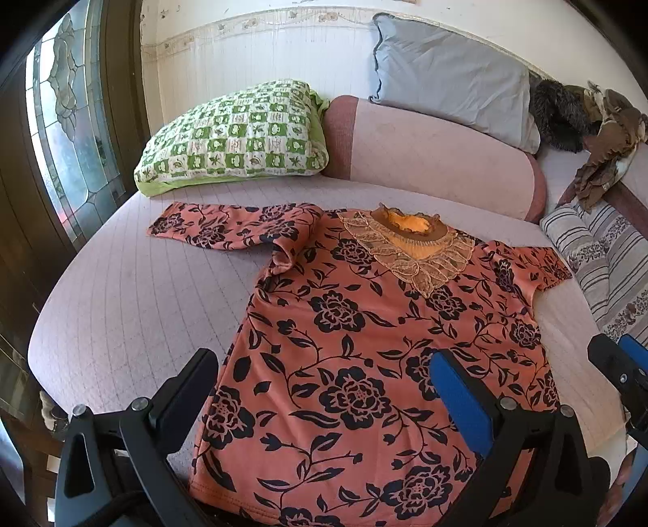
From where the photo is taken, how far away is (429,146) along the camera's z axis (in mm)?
605

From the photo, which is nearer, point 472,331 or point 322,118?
point 472,331

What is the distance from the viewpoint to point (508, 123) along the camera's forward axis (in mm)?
550

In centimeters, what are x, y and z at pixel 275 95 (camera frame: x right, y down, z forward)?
(-12.7, -49.2, 53.7)

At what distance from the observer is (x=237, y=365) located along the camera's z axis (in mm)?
259

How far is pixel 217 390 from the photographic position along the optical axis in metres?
0.233

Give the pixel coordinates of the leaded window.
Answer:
(69, 134)

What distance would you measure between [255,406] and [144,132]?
1202 mm

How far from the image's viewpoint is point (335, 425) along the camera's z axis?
0.730ft

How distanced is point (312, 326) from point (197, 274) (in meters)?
0.207

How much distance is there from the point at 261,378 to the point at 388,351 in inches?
6.00

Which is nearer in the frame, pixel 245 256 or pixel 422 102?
pixel 245 256

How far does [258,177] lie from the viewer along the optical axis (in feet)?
1.905

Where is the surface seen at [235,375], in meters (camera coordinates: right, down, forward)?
(-0.096, 0.110, 0.249)

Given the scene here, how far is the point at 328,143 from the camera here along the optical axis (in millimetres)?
637

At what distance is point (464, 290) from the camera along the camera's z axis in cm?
37.6

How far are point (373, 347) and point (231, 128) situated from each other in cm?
55.9

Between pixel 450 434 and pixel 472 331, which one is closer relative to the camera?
pixel 450 434
